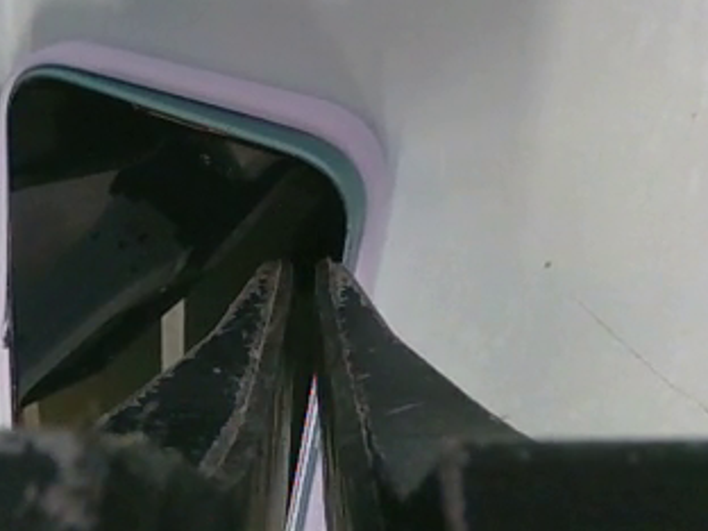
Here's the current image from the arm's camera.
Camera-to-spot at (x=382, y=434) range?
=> 8.0 centimeters
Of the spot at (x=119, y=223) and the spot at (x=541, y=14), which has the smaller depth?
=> the spot at (x=541, y=14)
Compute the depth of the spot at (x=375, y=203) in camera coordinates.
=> 16.5 centimeters
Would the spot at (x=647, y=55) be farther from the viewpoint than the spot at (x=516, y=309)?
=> no
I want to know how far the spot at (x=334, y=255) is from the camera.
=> 16.1 centimeters
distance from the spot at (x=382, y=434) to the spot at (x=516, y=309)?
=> 9.3 centimeters
